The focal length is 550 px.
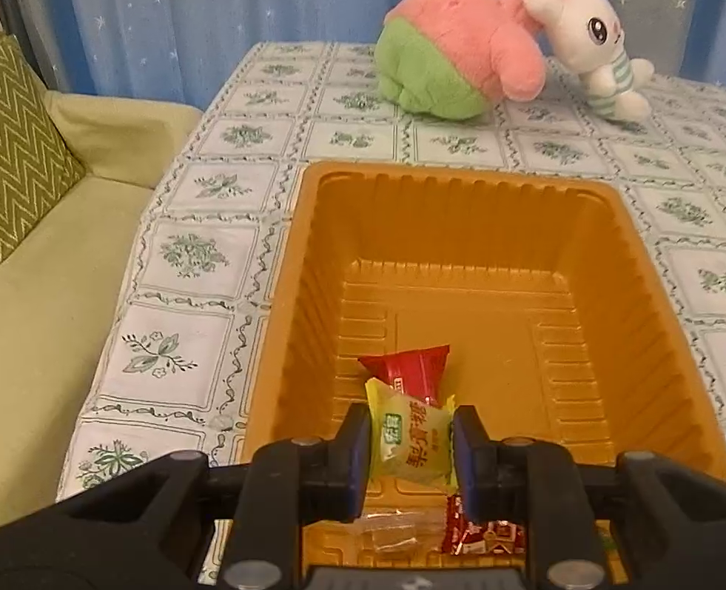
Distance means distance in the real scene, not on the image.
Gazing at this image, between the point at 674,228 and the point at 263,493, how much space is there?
17.54 inches

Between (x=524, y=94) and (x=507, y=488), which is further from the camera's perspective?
(x=524, y=94)

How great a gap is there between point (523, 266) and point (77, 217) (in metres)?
0.92

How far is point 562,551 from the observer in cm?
6.4

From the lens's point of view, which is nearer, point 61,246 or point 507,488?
point 507,488

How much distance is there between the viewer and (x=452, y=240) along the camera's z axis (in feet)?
1.23

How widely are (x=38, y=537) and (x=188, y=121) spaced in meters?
0.99

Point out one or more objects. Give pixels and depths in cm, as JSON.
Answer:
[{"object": "yellow candy", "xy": [409, 443], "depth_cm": 14.4}, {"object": "red candy", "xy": [413, 367], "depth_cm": 28.1}, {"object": "orange tray", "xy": [587, 267], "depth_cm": 35.2}]

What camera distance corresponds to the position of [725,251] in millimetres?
398

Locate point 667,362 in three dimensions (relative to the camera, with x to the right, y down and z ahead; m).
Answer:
(0.155, 0.036, 0.251)

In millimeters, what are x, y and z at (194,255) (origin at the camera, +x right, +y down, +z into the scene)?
(-122, -28, 385)

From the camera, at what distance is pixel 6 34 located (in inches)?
37.11

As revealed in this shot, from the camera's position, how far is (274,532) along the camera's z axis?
0.237ft

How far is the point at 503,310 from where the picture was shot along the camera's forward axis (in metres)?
0.35

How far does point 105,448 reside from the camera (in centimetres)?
27.6

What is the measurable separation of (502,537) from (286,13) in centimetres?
91.3

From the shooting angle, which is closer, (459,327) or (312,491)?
(312,491)

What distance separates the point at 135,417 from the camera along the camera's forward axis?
291 millimetres
